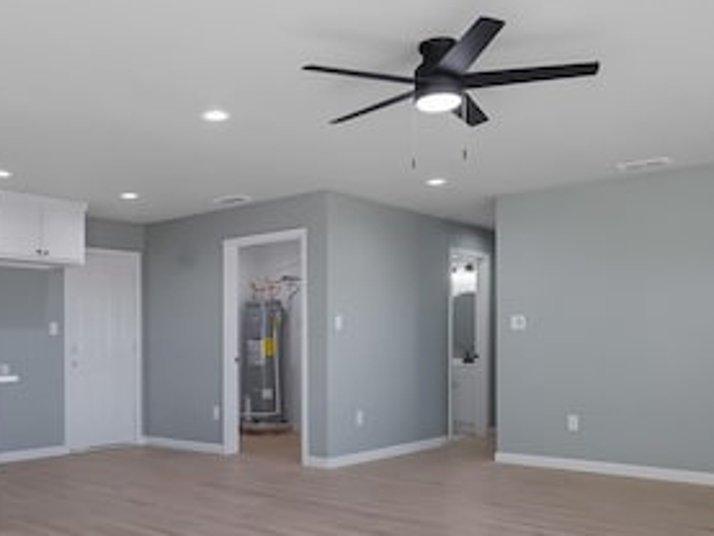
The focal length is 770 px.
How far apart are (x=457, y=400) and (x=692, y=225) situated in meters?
3.78

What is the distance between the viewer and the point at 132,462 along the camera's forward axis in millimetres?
6879

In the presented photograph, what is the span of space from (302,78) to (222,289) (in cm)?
400

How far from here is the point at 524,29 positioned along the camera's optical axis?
11.7 ft

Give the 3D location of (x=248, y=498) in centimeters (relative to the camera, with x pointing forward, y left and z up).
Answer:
(542, 80, -169)

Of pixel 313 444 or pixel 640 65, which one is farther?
pixel 313 444

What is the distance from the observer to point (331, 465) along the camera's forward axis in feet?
22.2

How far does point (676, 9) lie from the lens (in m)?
3.46

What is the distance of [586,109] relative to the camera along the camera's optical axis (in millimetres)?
4821

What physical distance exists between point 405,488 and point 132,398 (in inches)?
144

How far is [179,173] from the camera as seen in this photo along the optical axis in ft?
20.0

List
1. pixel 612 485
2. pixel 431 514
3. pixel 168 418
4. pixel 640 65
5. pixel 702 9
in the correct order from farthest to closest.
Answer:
pixel 168 418 > pixel 612 485 > pixel 431 514 > pixel 640 65 > pixel 702 9

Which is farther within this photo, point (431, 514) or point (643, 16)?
point (431, 514)

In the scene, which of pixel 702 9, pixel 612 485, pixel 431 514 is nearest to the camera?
pixel 702 9

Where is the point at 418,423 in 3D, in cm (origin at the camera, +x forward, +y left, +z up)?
(801, -61, -164)

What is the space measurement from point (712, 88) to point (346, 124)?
2.01m

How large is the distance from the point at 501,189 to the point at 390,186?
1009 mm

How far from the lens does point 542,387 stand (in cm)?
715

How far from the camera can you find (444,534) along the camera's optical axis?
4.53m

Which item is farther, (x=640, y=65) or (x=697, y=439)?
(x=697, y=439)

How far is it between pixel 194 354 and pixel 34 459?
1.91 m

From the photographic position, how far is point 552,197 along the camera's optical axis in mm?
7252

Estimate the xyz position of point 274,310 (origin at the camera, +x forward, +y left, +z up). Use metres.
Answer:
(10.18, 1.14, -0.59)
